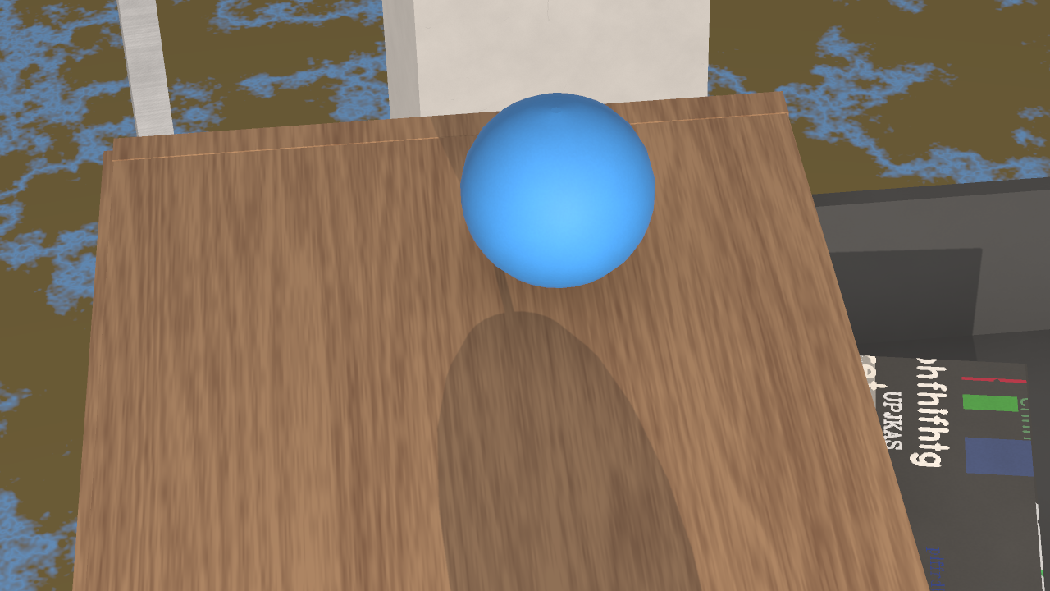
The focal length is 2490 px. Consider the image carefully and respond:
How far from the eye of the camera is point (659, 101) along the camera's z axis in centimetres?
94.9

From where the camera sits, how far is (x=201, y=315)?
0.856 meters

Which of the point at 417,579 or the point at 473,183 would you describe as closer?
the point at 417,579

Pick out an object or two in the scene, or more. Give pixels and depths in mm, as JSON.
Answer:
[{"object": "ball", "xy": [557, 190], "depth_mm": 818}]

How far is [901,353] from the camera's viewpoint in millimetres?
990

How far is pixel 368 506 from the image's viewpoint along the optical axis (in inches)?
30.78

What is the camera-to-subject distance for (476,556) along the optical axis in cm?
76.4

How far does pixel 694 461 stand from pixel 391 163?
194 mm

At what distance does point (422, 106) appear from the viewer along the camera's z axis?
2.204 metres

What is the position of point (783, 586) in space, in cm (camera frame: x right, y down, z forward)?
(7.8, 8.8, 75.1)

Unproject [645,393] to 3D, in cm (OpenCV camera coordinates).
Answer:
(4.0, 3.2, 82.0)

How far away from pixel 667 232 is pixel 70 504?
155.0 cm

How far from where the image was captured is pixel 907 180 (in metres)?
2.707

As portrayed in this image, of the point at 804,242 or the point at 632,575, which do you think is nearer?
the point at 632,575

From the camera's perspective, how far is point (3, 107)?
2855 mm

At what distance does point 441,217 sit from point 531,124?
8.2 cm

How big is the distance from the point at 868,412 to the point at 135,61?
1.586 meters
